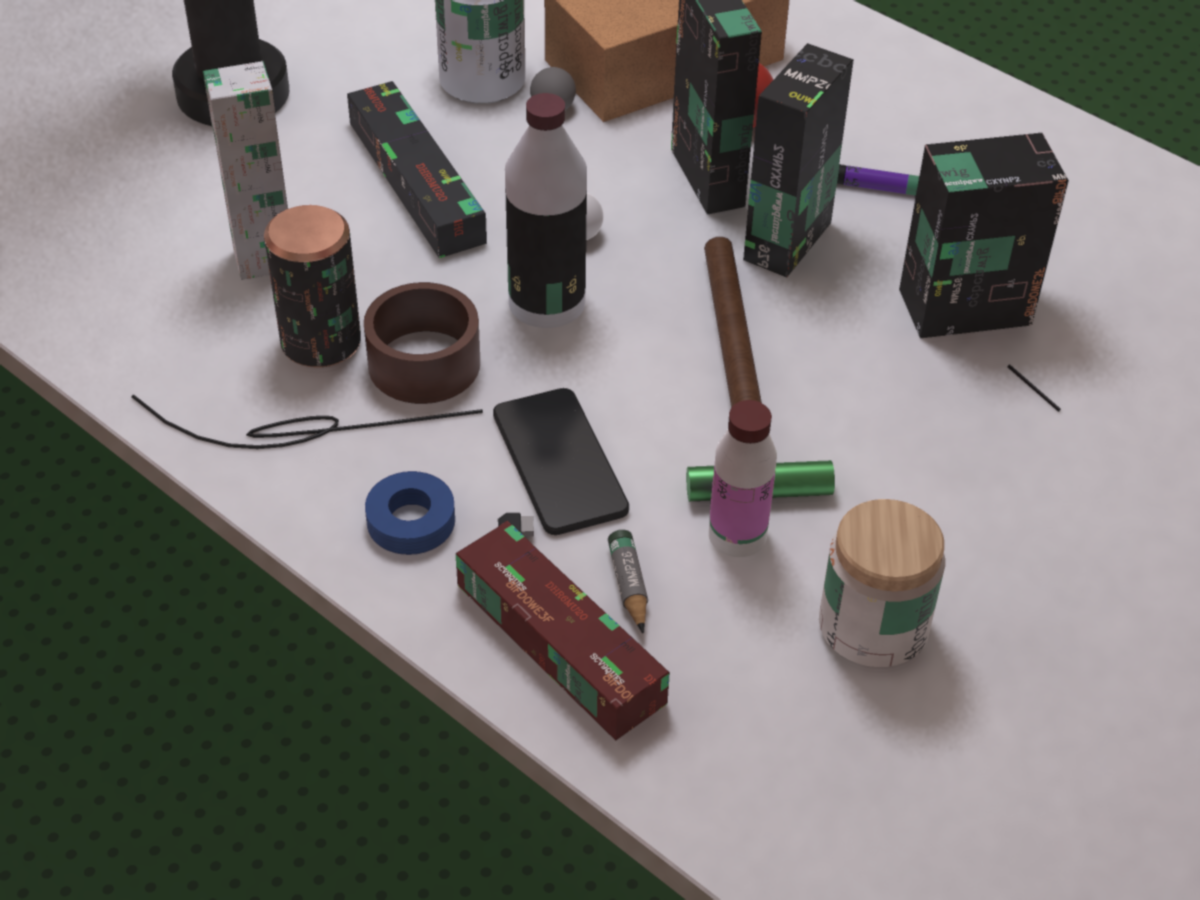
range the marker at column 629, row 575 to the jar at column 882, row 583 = 0.19 metres
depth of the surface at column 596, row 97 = 1.73 metres
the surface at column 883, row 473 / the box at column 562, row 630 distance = 0.31 metres
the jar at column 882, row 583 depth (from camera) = 1.25 metres
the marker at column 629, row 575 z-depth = 1.35 metres
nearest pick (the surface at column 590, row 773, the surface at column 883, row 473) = the surface at column 590, row 773
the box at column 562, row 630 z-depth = 1.29 metres
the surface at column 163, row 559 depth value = 2.28 metres
